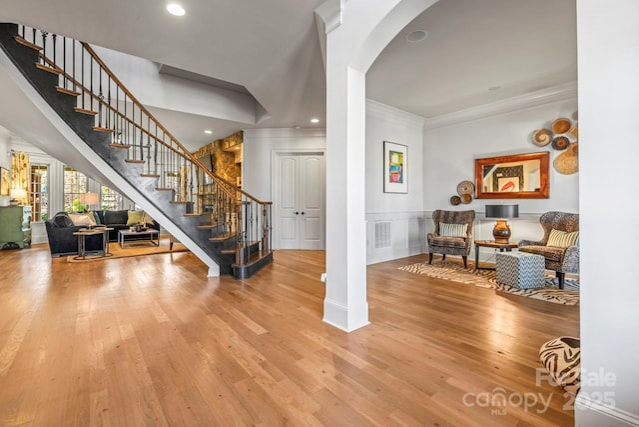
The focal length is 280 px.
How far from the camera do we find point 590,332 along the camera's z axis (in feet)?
3.82

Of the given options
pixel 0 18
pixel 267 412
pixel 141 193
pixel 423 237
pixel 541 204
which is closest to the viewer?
pixel 267 412

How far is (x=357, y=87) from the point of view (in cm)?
242

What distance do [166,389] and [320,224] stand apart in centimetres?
526

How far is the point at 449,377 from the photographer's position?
173cm

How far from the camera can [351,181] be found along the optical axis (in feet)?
7.85

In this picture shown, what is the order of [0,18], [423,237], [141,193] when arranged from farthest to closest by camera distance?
[423,237] > [141,193] > [0,18]

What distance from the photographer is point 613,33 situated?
3.62 feet

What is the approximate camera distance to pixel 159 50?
328cm

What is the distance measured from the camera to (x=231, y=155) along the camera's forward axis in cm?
793

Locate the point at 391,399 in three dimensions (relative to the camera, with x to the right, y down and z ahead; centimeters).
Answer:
(39, 100, 153)

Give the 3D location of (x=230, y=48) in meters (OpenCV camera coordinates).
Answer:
(-1.03, -1.90, 3.26)

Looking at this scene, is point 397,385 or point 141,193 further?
point 141,193

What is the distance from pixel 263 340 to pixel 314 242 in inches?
179

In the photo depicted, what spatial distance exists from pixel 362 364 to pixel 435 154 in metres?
5.14

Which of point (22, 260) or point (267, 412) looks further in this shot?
point (22, 260)

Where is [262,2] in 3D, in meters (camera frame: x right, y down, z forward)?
(-0.50, -1.85, 2.49)

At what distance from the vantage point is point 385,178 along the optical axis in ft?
17.5

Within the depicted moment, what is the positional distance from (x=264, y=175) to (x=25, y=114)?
4.01 m

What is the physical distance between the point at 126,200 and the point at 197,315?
28.6ft

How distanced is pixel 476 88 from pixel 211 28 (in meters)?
3.87

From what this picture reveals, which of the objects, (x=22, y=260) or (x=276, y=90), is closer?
(x=276, y=90)

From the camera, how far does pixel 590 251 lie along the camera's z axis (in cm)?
116
